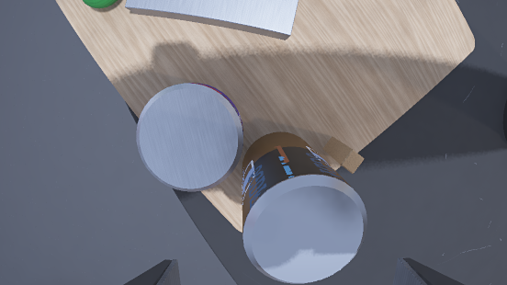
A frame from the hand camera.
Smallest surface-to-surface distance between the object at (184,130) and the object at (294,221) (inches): 0.2in
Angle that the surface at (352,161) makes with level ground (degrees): 1°
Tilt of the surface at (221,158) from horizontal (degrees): 0°
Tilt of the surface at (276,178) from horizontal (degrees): 90°
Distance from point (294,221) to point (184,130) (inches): 4.5in
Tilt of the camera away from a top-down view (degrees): 13°
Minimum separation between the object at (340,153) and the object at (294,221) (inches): 0.4in
